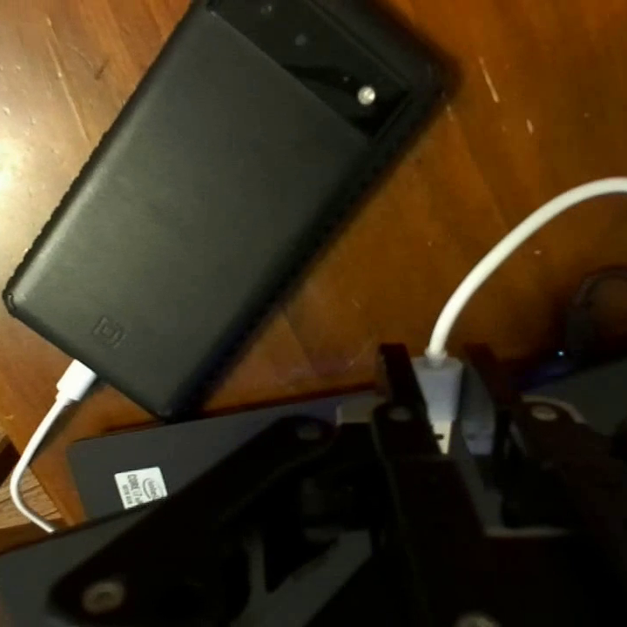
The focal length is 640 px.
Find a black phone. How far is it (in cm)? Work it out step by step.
Location: (286, 92)
Endpoints: (123, 110), (316, 249)
Span in pixels = √((316 − 123)² + (249 − 110)²) = 238 px
Physical span ≈ 7.9 cm
Distance from the camera = focal length × physical span / span in pixels = 640 × 7.9 / 238 = 21.2 cm
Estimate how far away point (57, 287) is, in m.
0.23
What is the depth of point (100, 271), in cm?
22.5
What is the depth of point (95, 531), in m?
0.18
